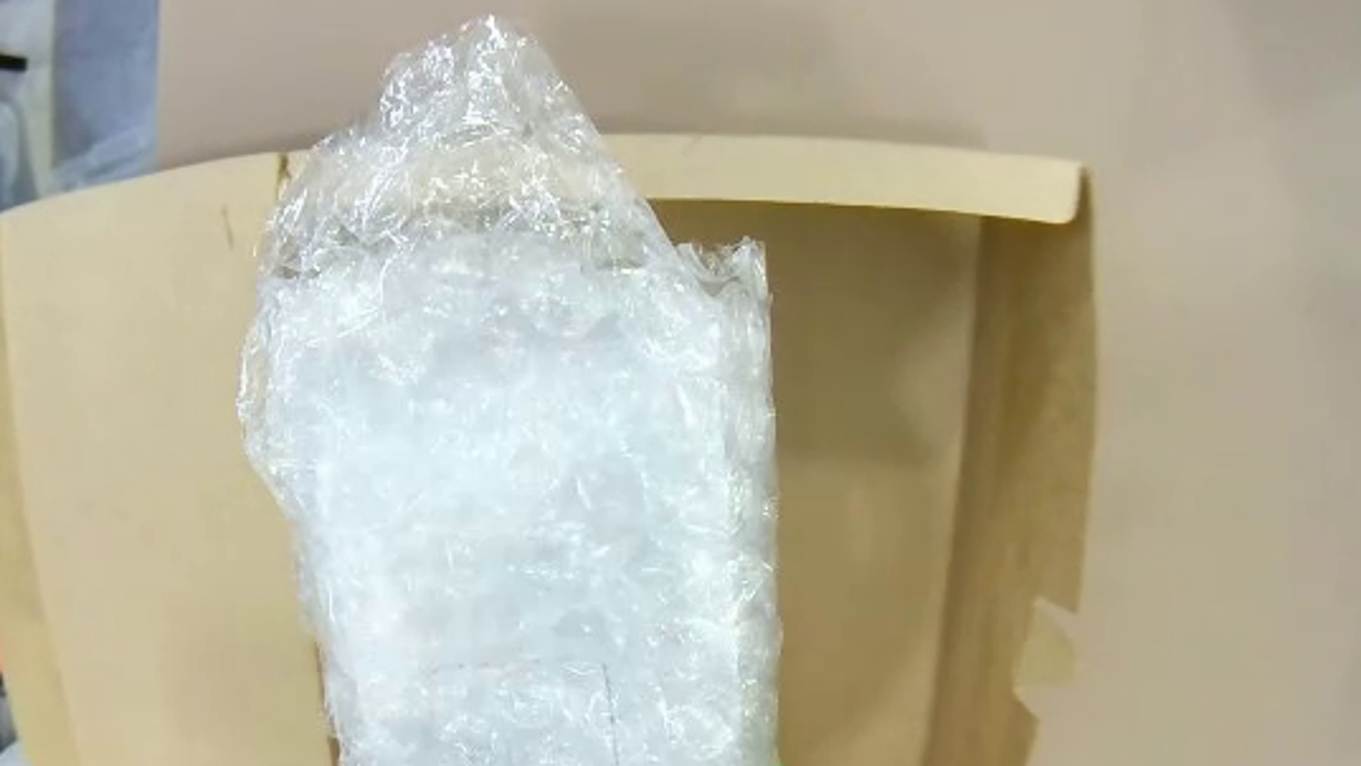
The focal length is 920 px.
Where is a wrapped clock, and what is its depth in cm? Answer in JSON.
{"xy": [525, 508], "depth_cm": 9.0}
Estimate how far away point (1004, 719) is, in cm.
22.7
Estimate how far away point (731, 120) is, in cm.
25.9
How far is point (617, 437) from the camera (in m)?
0.088
